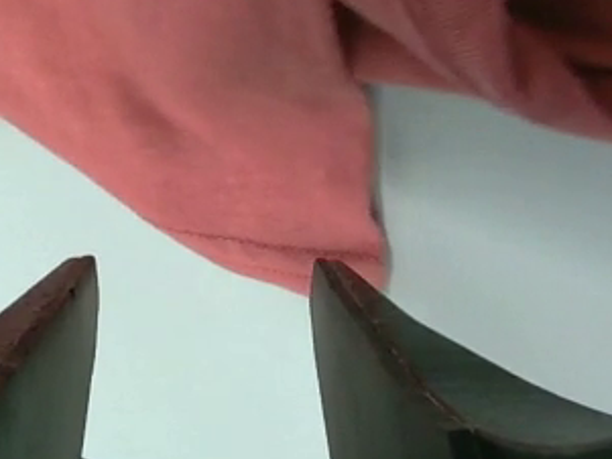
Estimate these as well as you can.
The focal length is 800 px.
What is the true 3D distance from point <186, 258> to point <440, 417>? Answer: 181 millimetres.
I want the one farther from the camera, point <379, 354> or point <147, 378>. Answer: Point <147, 378>.
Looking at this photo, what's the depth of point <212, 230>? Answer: 191 millimetres.
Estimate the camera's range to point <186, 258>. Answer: 249 millimetres.
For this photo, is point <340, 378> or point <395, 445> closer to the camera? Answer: Point <395, 445>.
